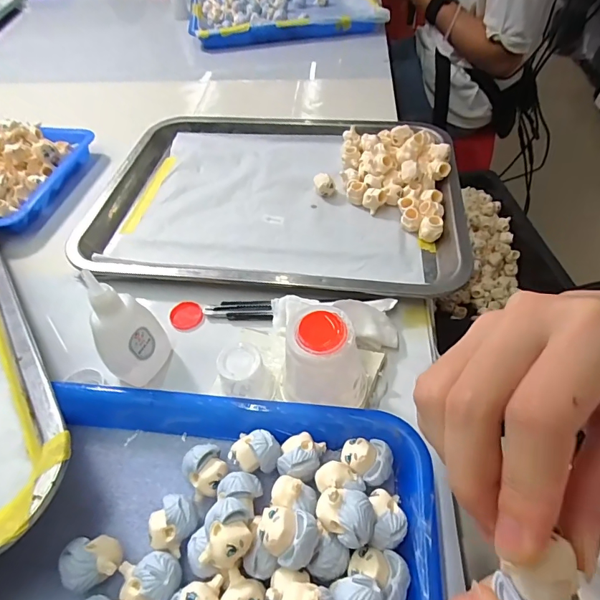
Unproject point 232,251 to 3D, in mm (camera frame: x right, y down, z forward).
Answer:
(-62, -45, 378)

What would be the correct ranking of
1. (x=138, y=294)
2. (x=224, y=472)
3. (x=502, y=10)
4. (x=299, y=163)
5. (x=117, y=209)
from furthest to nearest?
(x=502, y=10)
(x=299, y=163)
(x=117, y=209)
(x=138, y=294)
(x=224, y=472)

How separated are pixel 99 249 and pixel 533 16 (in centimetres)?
89.4

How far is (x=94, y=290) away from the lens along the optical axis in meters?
0.243

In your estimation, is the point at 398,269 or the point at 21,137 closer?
the point at 398,269

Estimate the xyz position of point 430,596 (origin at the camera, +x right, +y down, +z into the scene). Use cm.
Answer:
(5.9, 13.3, 18.4)

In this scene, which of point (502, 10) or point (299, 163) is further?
point (502, 10)

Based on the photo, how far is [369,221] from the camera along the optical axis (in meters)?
0.394

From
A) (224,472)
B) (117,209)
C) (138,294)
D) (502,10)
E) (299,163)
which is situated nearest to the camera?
(224,472)

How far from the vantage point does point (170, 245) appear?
1.261ft

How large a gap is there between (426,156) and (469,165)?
28.29 inches

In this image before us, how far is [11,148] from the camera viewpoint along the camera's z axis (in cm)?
43.1

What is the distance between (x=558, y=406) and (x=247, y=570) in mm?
166

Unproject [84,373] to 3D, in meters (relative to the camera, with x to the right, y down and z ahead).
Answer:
(-0.154, 0.052, 0.292)

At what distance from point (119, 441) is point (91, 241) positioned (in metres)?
0.200

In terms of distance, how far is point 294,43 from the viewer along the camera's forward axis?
673mm

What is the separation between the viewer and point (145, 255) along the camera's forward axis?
37.6 centimetres

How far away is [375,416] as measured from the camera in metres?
0.244

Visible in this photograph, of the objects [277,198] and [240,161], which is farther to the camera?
[240,161]

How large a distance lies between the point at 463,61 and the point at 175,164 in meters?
0.715

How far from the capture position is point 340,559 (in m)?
0.198

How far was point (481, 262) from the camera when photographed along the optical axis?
636mm

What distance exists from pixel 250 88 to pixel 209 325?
0.435m
